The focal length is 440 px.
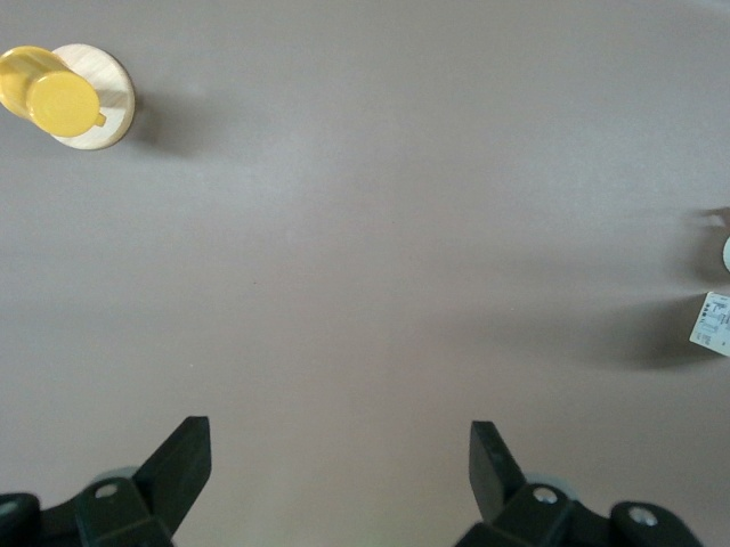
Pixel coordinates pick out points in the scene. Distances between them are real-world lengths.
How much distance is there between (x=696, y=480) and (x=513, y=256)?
1.389 ft

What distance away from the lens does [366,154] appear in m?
0.578

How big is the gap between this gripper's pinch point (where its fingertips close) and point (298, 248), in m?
0.458

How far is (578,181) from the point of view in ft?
1.877

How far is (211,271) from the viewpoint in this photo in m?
0.613

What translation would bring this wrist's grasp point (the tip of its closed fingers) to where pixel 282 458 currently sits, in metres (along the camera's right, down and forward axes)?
(-0.118, 0.206, 0.490)

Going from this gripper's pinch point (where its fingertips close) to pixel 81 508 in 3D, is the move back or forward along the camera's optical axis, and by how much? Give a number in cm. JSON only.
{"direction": "back", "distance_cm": 6.6}

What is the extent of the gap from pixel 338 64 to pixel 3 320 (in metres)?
0.599

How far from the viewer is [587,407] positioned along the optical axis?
0.621 m

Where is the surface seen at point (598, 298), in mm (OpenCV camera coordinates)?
(311, 27, 595)

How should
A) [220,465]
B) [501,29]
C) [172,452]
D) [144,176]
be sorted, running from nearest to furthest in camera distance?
[172,452], [501,29], [144,176], [220,465]

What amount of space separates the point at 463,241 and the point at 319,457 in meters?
0.377

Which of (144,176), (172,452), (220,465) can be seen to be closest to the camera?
(172,452)

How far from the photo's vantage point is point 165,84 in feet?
1.885

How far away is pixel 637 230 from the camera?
22.77 inches

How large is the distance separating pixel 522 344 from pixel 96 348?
61.1cm

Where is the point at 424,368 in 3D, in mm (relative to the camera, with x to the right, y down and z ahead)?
(79, 127, 622)

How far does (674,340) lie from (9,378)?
3.137ft

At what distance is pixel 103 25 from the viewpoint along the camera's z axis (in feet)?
1.853

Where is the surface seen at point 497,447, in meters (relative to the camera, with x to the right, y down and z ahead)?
(0.038, 0.050, 0.130)

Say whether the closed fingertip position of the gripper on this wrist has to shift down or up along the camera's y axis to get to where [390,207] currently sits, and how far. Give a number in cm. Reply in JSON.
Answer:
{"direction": "up", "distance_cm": 15.6}

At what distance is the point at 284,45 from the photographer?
0.560 meters

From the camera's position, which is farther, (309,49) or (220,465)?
(220,465)

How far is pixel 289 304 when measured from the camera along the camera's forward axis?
0.616 m

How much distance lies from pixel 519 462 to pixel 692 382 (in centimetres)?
26.3

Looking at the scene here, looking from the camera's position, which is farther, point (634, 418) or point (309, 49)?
point (634, 418)

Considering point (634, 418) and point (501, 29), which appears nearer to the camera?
point (501, 29)
